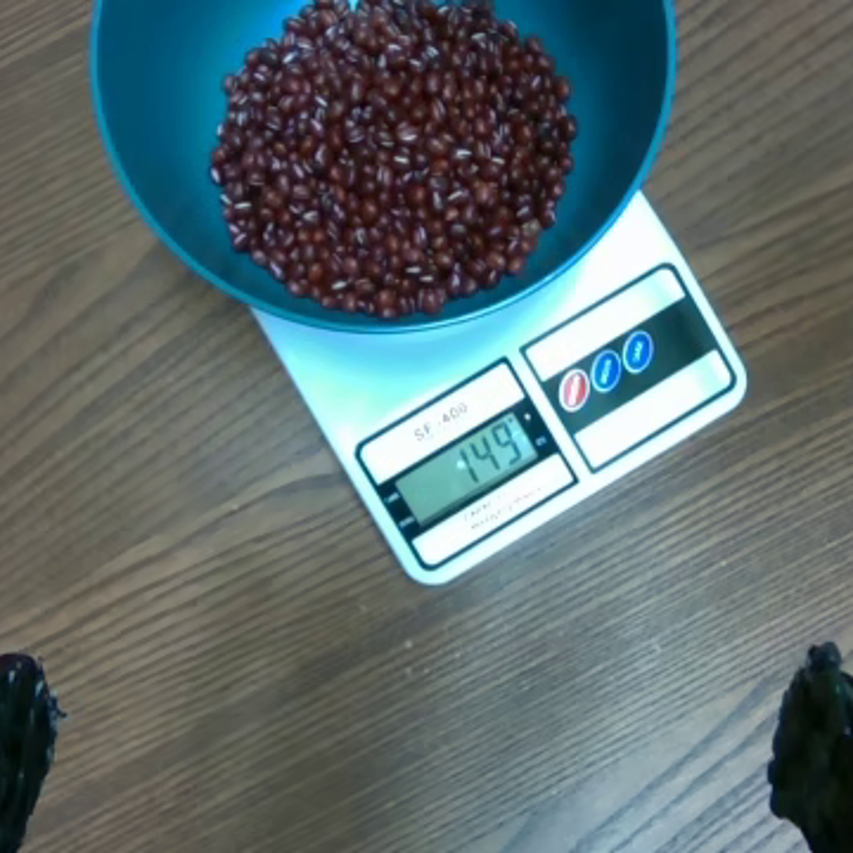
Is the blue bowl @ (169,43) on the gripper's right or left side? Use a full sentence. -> To bring the tool in line with the blue bowl @ (169,43), nudge it left.
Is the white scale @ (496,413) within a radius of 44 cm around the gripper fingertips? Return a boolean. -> True
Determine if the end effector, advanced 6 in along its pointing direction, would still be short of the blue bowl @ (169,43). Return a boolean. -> True
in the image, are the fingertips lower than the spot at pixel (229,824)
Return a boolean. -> False.
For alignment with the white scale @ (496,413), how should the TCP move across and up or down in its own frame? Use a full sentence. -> To center the white scale @ (496,413) on the tool axis, the gripper moves 2.6 cm right and 5.1 cm down.
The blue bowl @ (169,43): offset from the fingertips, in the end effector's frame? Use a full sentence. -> In the end effector's own frame, reaching the blue bowl @ (169,43) takes a move of 8.3 cm left, 7.5 cm up and 20.5 cm forward.
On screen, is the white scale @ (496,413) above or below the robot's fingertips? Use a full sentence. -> The white scale @ (496,413) appears above the robot's fingertips in the image.
